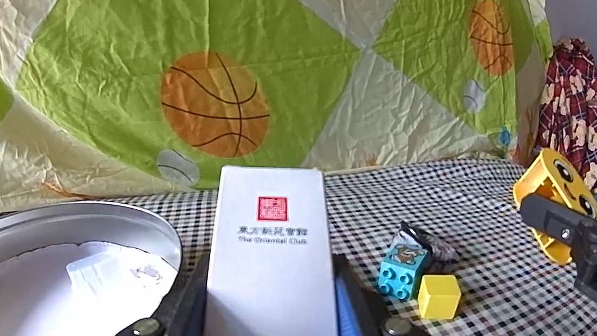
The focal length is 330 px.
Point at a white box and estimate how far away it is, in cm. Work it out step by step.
Pixel: (271, 295)
Opposite edges: (208, 269), (332, 274)
Apparent size = sqrt((332 - 208)**2 + (274 - 269)**2) = 124 px
Physical size ~ 3.9 cm
Depth = focal length * physical size / apparent size = 330 * 3.9 / 124 = 10.4 cm
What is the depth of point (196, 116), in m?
0.453
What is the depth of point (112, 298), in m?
0.236
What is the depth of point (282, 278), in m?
0.100
